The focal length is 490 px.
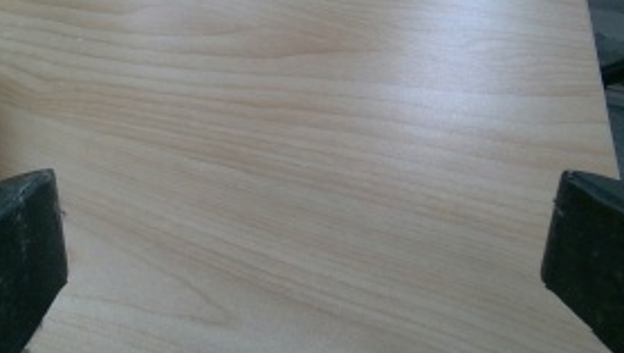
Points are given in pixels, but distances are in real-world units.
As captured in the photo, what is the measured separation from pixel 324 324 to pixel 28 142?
0.389ft

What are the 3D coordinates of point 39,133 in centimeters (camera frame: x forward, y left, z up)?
(16.5, 9.7, 1.5)

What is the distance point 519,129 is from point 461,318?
0.082m

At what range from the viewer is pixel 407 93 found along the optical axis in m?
0.193

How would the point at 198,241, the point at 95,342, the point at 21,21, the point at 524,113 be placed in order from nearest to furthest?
the point at 95,342 → the point at 198,241 → the point at 524,113 → the point at 21,21

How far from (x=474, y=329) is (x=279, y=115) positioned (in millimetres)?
95

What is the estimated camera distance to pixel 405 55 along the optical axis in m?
0.210

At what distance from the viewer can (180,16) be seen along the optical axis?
8.70 inches

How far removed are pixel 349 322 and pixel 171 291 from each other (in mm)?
48

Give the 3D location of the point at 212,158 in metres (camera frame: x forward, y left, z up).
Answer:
(0.163, 0.034, 0.006)

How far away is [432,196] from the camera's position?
0.522 ft

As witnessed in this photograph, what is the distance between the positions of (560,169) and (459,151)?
3.3 centimetres

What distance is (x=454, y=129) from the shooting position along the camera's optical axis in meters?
0.181

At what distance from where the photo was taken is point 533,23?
0.232 metres

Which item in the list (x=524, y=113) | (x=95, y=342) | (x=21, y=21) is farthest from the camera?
(x=21, y=21)

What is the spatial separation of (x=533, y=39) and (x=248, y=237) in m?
0.161

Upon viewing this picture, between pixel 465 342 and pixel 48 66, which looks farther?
pixel 48 66

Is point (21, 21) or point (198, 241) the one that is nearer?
point (198, 241)

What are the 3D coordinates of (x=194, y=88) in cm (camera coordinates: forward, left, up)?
(18.6, 4.6, 3.4)

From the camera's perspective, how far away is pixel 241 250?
0.141 metres

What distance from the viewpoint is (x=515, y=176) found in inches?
6.59

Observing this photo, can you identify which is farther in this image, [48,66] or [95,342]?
[48,66]

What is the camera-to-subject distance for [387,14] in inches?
9.13
